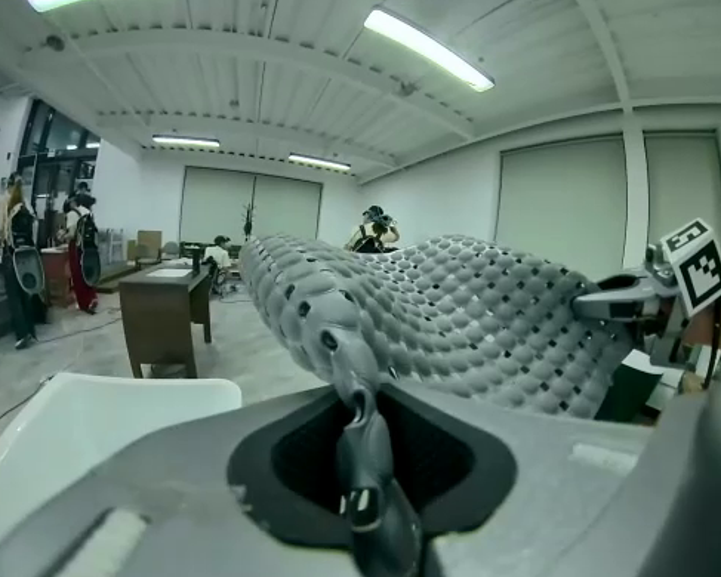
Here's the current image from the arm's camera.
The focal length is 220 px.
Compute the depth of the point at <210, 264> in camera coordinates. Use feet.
10.3
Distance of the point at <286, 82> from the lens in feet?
6.0
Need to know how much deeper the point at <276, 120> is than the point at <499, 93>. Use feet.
3.7
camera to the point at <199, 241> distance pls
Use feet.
12.9
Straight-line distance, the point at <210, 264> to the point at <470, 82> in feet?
13.1
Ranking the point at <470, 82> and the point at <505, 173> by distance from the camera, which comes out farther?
point at <505, 173>
